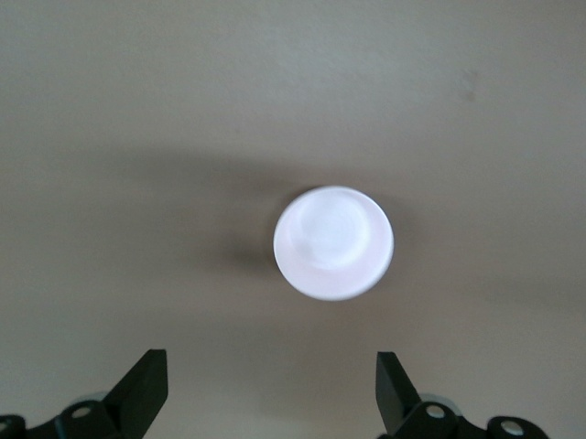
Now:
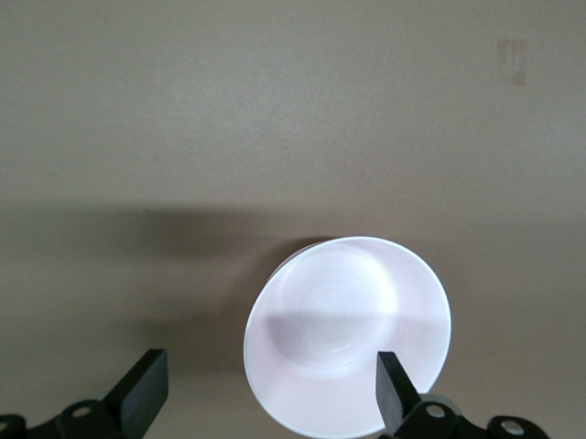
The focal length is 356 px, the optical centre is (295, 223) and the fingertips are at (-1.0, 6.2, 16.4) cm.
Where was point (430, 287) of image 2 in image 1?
[385, 227]
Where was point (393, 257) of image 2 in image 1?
[367, 205]
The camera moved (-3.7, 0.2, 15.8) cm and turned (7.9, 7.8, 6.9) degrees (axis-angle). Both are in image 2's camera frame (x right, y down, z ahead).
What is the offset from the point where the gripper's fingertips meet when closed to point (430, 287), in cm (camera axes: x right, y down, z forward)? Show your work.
Same point in image 1: (385, 227)
Lens distortion: small
With the camera's turn undone = (385, 227) rotated by (-7.9, -7.8, -6.9) degrees = (338, 268)
Disparity in x = 338 − 430 = -92 px
Pixels from centre = 338 − 295 = 43 px
Depth = (focal length × move right − pixels from centre × move ahead) / disparity = (356 × (-3.7) − 43 × 15.8) / (-92) = (-1317.2 − 679.4) / (-92) = -1996.6 / (-92) = 21.7 cm
Right of the camera = (x − centre x) × depth / focal length = (430 − 295) × 21.7 / 356 = 8.2 cm
Down from the camera = (y − centre y) × depth / focal length = (287 − 223) × 21.7 / 356 = 3.9 cm
From the fingertips = (right, down, depth) − fingertips = (8.2, 3.9, 21.7) − (-1.0, 6.2, 16.4) = (9.2, -2.3, 5.3) cm
Between the fingers? no
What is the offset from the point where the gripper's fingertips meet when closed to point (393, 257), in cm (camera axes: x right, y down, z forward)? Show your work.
Same point in image 1: (367, 205)
Lens distortion: small
With the camera's turn undone = (367, 205) rotated by (-7.9, -7.8, -6.9) degrees = (318, 249)
Disparity in x = 318 − 393 = -75 px
Pixels from centre = 318 − 295 = 23 px
Depth = (focal length × move right − pixels from centre × move ahead) / disparity = (356 × (-3.7) − 23 × 15.8) / (-75) = (-1317.2 − 363.4) / (-75) = -1680.6 / (-75) = 22.4 cm
Right of the camera = (x − centre x) × depth / focal length = (393 − 295) × 22.4 / 356 = 6.2 cm
Down from the camera = (y − centre y) × depth / focal length = (257 − 223) × 22.4 / 356 = 2.1 cm
From the fingertips = (right, down, depth) − fingertips = (6.2, 2.1, 22.4) − (-1.0, 6.2, 16.4) = (7.2, -4.1, 6.0) cm
Between the fingers? no
